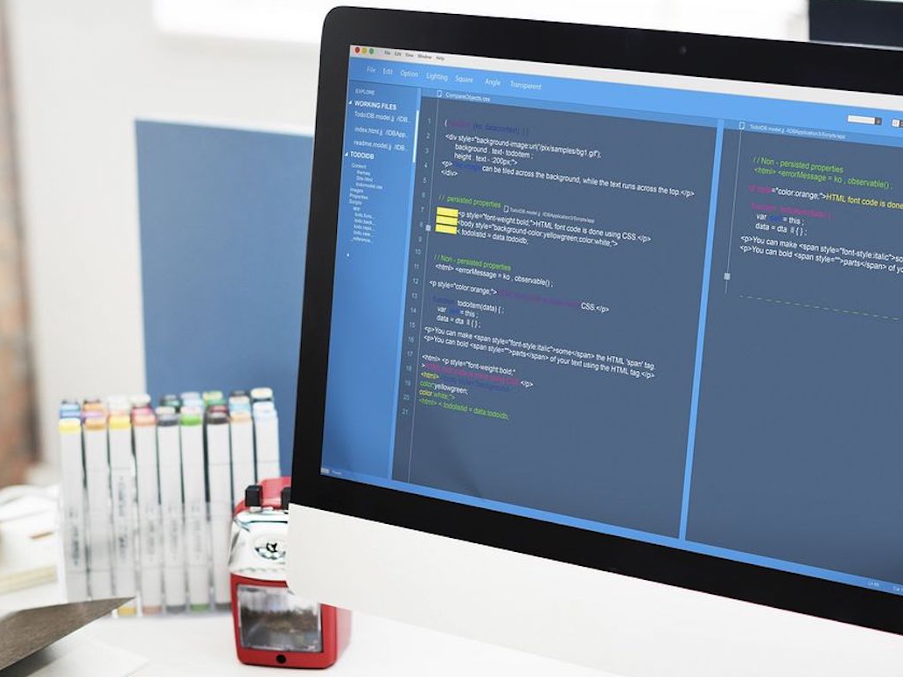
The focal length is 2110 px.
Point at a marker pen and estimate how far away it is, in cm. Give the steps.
Pixel: (123, 510)
Edges: (121, 413), (128, 615)
Apparent size = sqrt((128 - 121)**2 + (615 - 413)**2) = 202 px
Actual size ~ 14.6 cm
Distance = focal length * actual size / apparent size = 2110 * 14.6 / 202 = 152.5 cm
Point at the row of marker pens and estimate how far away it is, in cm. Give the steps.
Pixel: (158, 493)
Edges: (80, 599), (239, 390)
Apparent size = sqrt((239 - 80)**2 + (599 - 390)**2) = 263 px
Actual size ~ 19.0 cm
Distance = focal length * actual size / apparent size = 2110 * 19.0 / 263 = 152.4 cm
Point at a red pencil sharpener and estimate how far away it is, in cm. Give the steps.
Pixel: (269, 594)
Edges: (246, 490), (299, 666)
Apparent size = sqrt((299 - 246)**2 + (666 - 490)**2) = 184 px
Actual size ~ 12.7 cm
Distance = focal length * actual size / apparent size = 2110 * 12.7 / 184 = 145.6 cm
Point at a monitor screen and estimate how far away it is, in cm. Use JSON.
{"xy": [699, 312], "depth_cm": 126.8}
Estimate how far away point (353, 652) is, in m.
1.477
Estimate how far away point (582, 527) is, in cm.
130.9
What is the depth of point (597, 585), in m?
1.306
